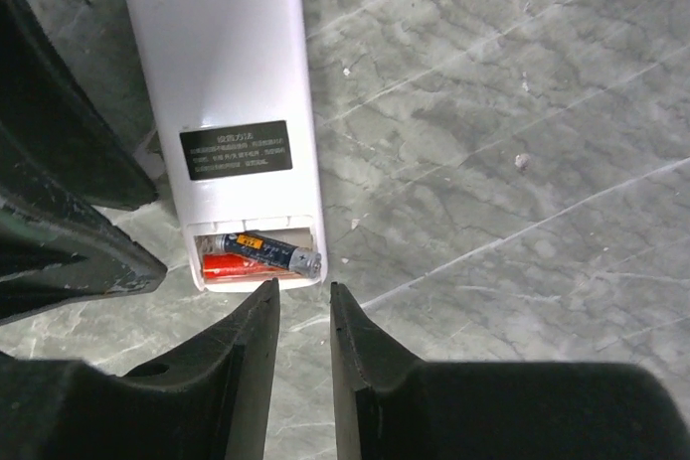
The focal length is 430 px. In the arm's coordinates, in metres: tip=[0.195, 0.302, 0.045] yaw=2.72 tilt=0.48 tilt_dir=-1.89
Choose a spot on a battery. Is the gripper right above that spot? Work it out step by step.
Battery: pixel (272, 252)
Where the gripper would land: (306, 275)
Gap right in the picture ≈ -0.013 m
Gap up in the picture ≈ 0.006 m
Picture right, in the arm's axes = (cos(yaw), sin(yaw)) = (cos(2.72), sin(2.72)) = (-0.912, 0.409)
Picture up, in the arm's axes = (-sin(yaw), cos(yaw)) = (-0.409, -0.912)
Move = gap right · picture right + gap up · picture up = -0.013 · (-0.912, 0.409) + 0.006 · (-0.409, -0.912) = (0.009, -0.011) m
Target = tip + move = (0.195, 0.302) + (0.009, -0.011) = (0.204, 0.291) m
Distance to move = √(0.009² + (-0.011)²) = 0.014 m
Lined up (within 0.02 m)? 0.014 < 0.02, so yes
